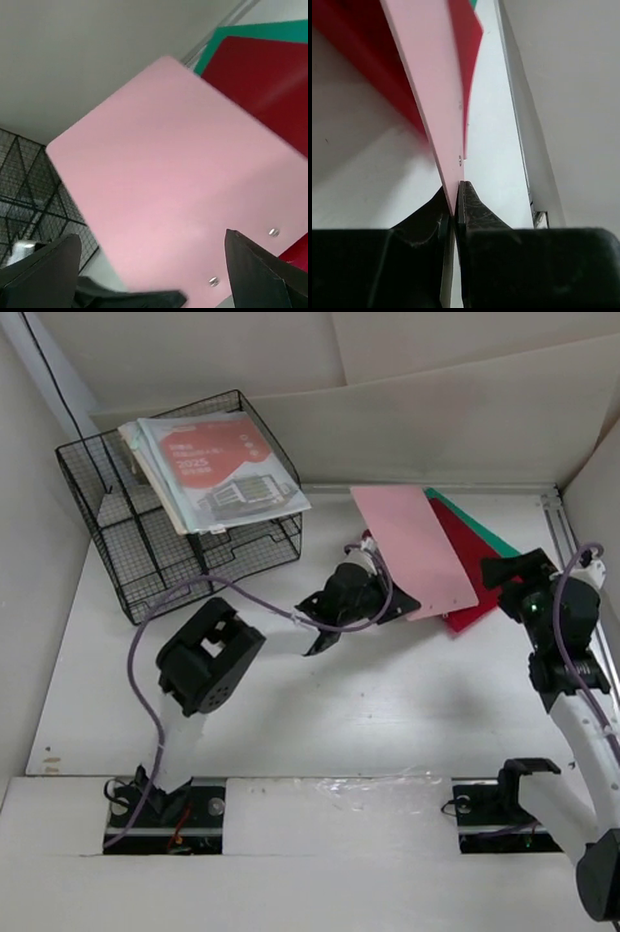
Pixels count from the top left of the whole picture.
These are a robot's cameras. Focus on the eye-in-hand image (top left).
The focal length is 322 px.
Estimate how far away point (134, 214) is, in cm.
34.7
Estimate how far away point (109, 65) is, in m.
0.578
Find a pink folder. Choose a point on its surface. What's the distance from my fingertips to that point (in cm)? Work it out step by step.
Where the fingertips would meet: at (152, 238), depth ≈ 14.9 cm
Pink folder: at (178, 170), depth ≈ 35.4 cm
Forward = object depth - fingertip depth = 35.4 - 14.9 = 20.5 cm
Right of the fingertips ≈ 2.2 cm
Down from the fingertips ≈ -4.8 cm
Straight-line distance = √(forward² + right² + down²) = √(20.5² + 2.2² + (-4.8)²) = 21.2 cm
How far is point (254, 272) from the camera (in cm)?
10.1
